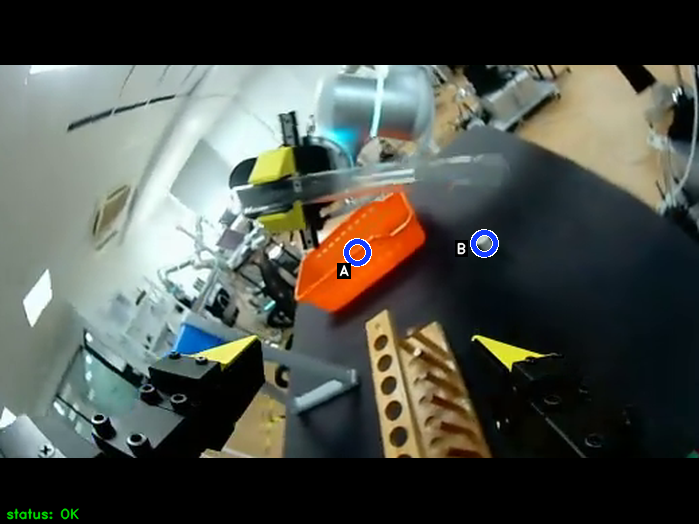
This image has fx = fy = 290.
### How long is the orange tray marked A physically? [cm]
About 31.5 cm

